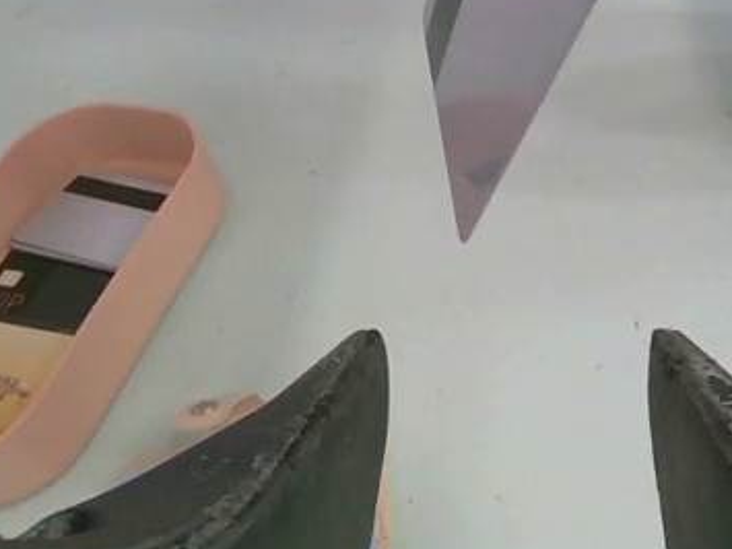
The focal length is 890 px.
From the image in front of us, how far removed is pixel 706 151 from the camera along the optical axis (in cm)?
39.8

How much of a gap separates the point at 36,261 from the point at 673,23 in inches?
13.48

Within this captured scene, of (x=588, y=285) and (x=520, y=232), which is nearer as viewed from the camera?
(x=588, y=285)

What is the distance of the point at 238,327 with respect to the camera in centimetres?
40.7

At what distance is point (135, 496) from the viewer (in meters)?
0.09

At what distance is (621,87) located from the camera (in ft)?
1.43

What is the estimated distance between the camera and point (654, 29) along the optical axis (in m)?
0.46

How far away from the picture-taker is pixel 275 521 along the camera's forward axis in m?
0.09

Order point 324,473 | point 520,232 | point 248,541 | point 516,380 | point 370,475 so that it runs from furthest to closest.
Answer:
point 520,232, point 516,380, point 370,475, point 324,473, point 248,541

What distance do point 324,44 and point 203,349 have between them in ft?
0.67

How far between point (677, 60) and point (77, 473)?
33.9 centimetres

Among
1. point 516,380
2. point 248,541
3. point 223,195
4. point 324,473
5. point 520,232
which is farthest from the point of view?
point 223,195

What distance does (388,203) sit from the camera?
0.43m

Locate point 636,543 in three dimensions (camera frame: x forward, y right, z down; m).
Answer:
(0.300, 0.094, 0.094)

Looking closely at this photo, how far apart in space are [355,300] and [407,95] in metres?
0.13

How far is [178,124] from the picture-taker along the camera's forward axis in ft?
1.43

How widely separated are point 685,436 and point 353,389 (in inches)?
1.71

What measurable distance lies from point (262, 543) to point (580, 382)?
0.28 m

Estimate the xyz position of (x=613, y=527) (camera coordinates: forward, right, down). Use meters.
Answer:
(0.306, 0.088, 0.089)

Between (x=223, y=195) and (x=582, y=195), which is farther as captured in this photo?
(x=223, y=195)

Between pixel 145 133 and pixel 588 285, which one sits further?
pixel 145 133

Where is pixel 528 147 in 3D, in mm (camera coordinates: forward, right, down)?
(428, 81, -63)

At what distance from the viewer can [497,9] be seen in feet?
0.46
